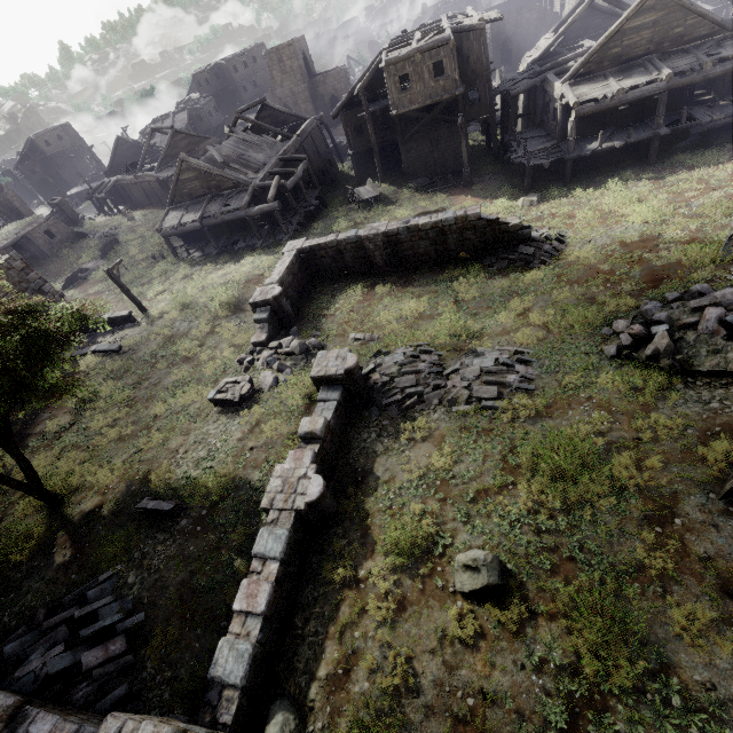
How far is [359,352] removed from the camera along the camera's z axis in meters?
15.9

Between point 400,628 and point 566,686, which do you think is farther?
point 400,628

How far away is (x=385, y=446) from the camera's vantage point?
38.8ft

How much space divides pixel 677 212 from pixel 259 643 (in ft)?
75.7

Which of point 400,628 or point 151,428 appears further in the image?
point 151,428

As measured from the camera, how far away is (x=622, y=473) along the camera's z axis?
802 centimetres

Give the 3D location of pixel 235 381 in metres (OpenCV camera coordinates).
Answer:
(-5.56, 0.66, 15.53)

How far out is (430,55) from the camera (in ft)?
79.9

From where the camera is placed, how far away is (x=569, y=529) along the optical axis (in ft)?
25.8

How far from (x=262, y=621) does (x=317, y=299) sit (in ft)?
51.1

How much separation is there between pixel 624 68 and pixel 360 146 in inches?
766

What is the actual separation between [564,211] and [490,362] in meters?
14.1

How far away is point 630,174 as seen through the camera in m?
21.8

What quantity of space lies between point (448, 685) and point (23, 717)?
767 centimetres

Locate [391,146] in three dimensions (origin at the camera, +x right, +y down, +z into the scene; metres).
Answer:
(2.32, -20.74, 34.47)

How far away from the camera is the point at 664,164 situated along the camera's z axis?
70.7 ft

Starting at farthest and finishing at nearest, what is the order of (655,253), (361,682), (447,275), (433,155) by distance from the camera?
(433,155) → (447,275) → (655,253) → (361,682)

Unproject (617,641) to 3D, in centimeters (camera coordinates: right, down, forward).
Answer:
(412, 452, 601)

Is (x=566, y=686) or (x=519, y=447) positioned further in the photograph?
(x=519, y=447)

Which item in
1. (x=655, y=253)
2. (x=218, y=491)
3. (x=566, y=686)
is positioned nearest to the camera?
(x=566, y=686)

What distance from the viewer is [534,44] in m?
50.3

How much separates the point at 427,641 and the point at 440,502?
120 inches

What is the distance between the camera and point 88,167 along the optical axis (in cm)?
7269
